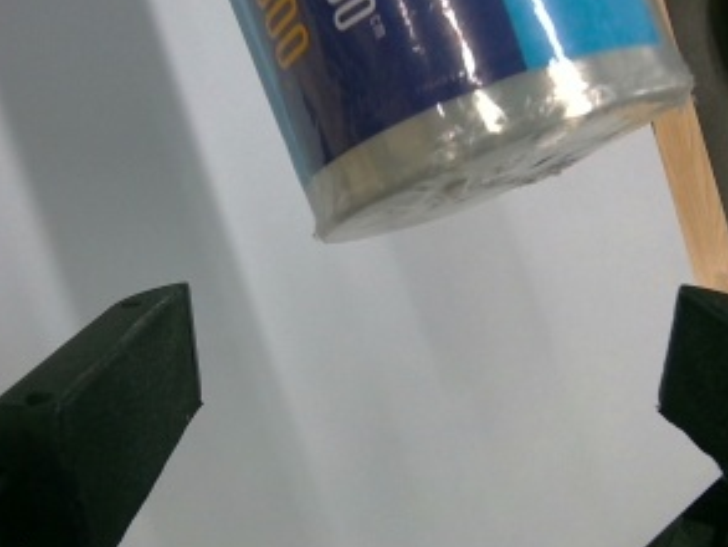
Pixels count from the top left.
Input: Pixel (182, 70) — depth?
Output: roughly 224 mm
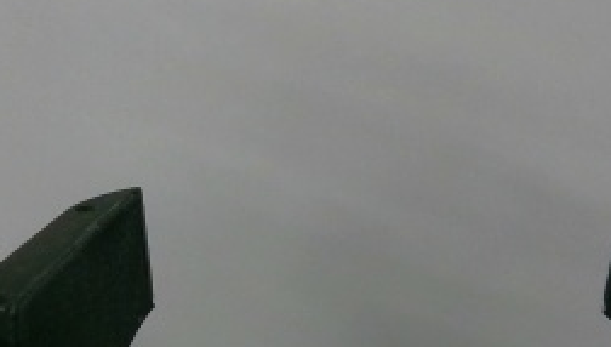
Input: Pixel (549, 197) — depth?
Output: roughly 162 mm
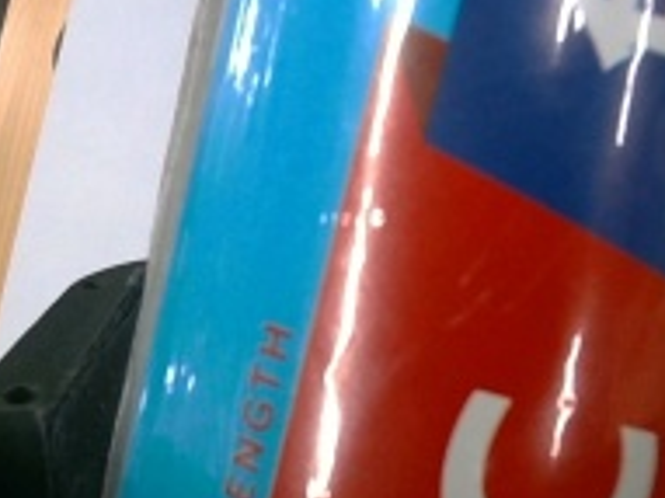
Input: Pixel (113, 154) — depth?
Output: roughly 341 mm
